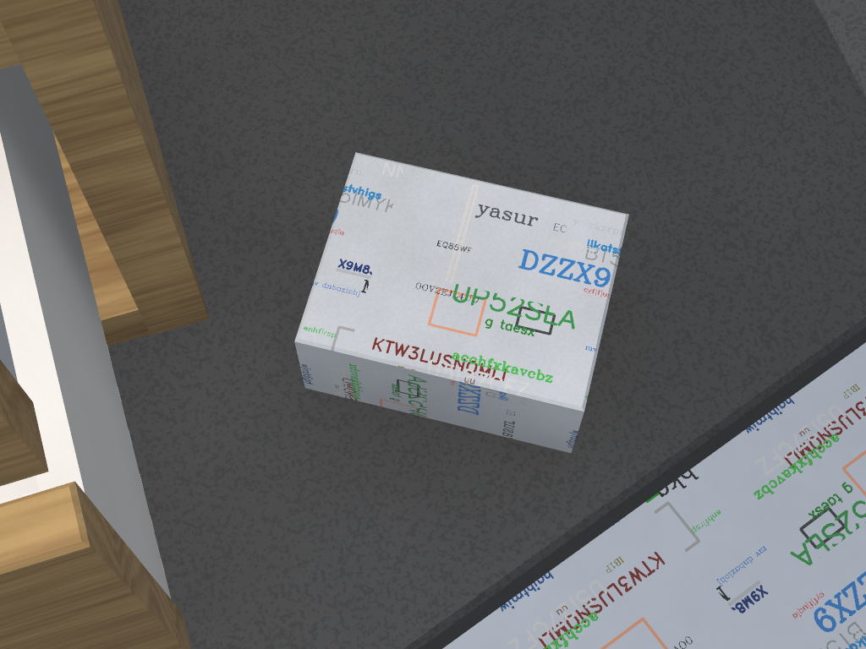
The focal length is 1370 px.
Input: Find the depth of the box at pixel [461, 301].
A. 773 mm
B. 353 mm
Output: B
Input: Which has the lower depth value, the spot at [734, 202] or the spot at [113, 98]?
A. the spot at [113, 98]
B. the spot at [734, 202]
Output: A
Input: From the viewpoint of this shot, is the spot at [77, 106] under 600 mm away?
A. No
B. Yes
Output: B
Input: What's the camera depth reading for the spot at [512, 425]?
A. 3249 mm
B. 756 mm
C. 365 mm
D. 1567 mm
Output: C
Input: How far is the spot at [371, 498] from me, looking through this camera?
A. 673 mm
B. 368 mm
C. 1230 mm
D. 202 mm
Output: B
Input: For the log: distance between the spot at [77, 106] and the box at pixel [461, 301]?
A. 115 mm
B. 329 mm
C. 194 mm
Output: A
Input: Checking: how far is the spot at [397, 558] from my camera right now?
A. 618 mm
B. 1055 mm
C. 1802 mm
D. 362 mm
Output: D
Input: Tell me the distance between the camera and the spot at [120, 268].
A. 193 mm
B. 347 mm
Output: B
